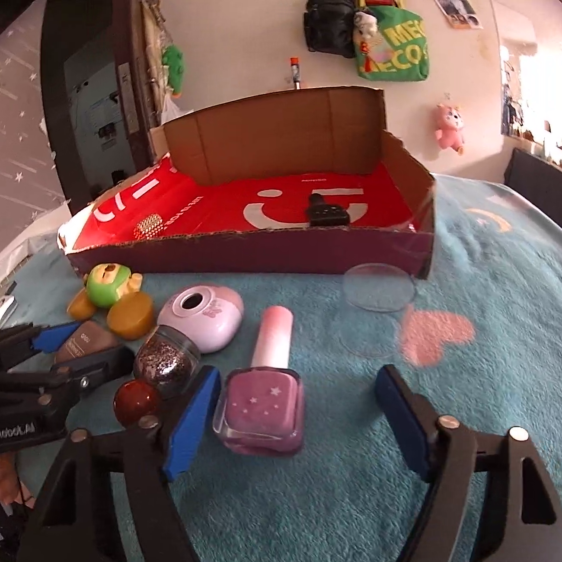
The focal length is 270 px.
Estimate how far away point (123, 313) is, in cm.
15.2
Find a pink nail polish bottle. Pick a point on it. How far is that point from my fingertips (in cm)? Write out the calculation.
Where the fingertips would meet: pixel (299, 373), depth ~ 12.9 cm
Pink nail polish bottle: pixel (262, 407), depth ~ 9.2 cm
Ahead = object depth - fingertip depth = 9.2 - 12.9 = -3.7 cm
Right of the fingertips ~ -1.4 cm
Down from the fingertips ~ 0.3 cm
Straight-line distance = sqrt(ahead**2 + right**2 + down**2) = sqrt((-3.7)**2 + (-1.4)**2 + 0.3**2) = 4.0 cm
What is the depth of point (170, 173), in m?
0.375
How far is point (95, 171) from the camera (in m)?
3.173
